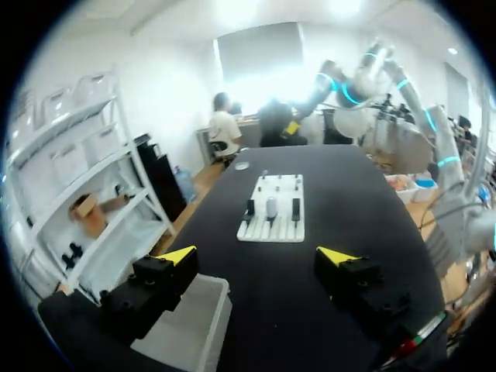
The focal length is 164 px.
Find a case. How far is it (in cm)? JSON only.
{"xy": [271, 206], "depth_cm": 39.4}
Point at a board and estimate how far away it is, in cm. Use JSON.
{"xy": [281, 187], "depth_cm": 53.1}
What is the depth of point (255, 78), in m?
2.41
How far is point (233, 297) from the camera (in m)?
0.25
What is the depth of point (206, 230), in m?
0.42
